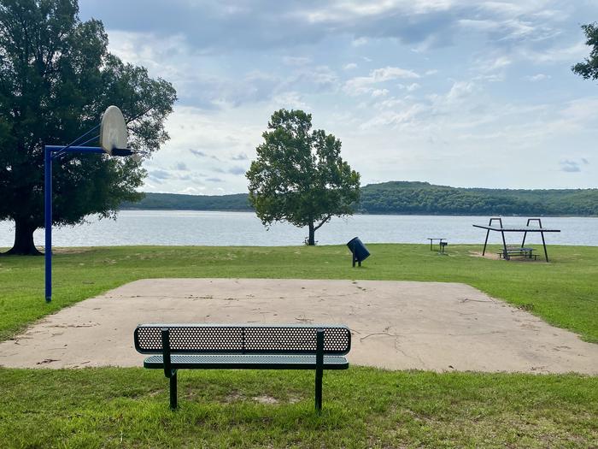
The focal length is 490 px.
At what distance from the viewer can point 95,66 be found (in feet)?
82.7

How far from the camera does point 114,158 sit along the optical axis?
27.2 meters

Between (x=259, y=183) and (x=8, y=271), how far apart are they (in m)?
25.2

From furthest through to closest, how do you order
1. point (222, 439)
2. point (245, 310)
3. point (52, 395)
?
point (245, 310)
point (52, 395)
point (222, 439)

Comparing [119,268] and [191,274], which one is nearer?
[191,274]

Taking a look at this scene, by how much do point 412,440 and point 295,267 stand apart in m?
13.3

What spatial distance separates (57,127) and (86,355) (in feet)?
69.8

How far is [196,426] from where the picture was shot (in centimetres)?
335

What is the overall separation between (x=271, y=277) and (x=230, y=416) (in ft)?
29.2

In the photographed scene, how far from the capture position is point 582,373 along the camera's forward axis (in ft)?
15.6

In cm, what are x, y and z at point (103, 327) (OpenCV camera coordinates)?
(-256, 134, 645)

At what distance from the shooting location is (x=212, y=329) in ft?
11.8

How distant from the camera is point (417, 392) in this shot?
4055 millimetres

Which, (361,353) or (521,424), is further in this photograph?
(361,353)

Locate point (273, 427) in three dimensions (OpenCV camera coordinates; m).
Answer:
(-0.17, 1.37, 3.33)

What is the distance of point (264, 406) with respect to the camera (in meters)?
3.67

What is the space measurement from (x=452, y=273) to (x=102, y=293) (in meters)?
10.1

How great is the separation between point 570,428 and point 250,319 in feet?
14.3

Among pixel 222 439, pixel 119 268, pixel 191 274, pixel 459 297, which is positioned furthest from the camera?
pixel 119 268

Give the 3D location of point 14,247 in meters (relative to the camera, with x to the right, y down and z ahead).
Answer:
(-14.51, 1.17, 25.08)

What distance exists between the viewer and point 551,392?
4.08m

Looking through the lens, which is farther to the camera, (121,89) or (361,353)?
(121,89)

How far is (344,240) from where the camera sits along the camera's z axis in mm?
48031
